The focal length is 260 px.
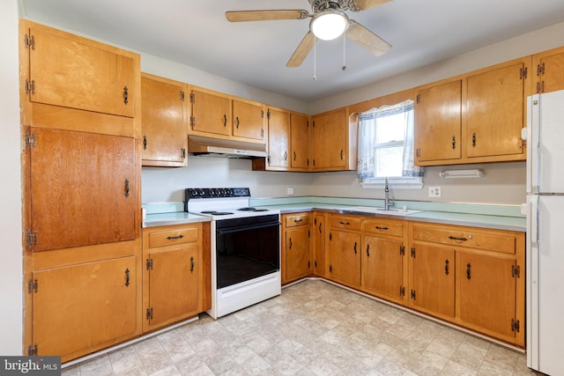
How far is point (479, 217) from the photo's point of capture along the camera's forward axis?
2367 millimetres

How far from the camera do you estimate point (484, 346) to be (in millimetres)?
1990

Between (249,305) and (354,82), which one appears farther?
(354,82)

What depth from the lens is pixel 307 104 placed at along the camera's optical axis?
14.2 feet

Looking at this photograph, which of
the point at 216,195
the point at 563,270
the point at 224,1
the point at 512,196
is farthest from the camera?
the point at 216,195

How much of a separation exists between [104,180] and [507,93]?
3.26 meters

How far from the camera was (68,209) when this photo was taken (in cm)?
175

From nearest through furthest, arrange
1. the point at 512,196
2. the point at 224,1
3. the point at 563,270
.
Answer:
the point at 563,270 → the point at 224,1 → the point at 512,196

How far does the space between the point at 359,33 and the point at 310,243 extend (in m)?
2.41

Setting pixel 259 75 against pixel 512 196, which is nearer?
pixel 512 196

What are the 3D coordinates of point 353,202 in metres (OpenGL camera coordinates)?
(1.00, -0.20, -3.64)

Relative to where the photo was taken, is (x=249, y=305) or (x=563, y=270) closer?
(x=563, y=270)

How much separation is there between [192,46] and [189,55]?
19cm

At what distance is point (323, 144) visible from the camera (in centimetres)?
372

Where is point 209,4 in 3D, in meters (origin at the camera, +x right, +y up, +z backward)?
(-0.54, 1.36, -1.93)

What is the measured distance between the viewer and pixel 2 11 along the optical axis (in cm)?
151

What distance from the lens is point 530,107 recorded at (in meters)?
1.67

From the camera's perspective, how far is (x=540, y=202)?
1.62 meters

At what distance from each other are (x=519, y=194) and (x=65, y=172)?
11.8 feet

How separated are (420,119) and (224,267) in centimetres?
248

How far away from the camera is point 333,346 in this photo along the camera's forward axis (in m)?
2.01

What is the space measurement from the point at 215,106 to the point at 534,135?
8.76ft

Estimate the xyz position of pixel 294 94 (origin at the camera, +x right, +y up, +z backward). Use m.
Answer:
(0.19, 1.41, -3.93)
